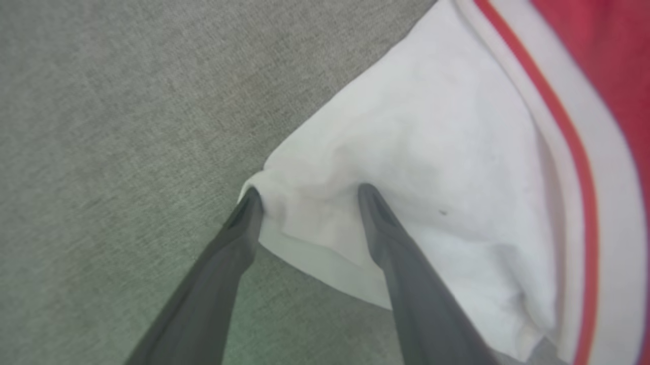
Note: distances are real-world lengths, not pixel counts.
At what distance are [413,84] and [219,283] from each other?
0.310 ft

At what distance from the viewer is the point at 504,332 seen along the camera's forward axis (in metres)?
0.102

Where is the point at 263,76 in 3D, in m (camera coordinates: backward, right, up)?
(-0.092, -0.023, 0.037)

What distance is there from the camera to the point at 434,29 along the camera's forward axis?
0.094 m

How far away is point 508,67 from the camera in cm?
9.6

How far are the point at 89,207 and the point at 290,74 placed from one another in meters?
0.093

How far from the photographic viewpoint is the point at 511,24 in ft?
0.303

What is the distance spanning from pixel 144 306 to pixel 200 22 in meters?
0.112

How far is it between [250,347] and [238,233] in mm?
55

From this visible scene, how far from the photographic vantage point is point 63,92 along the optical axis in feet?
0.298

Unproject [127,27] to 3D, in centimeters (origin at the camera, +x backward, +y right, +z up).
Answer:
(-9.1, -7.5, 5.7)

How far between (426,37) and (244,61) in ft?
0.230

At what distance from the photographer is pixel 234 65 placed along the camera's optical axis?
0.092 metres

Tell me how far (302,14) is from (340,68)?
2.5 cm

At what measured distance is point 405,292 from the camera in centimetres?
6.3

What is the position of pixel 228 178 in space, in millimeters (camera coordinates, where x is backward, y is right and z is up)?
(-93, -36, -1)

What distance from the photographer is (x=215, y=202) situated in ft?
0.306

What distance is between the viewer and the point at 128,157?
0.092 metres
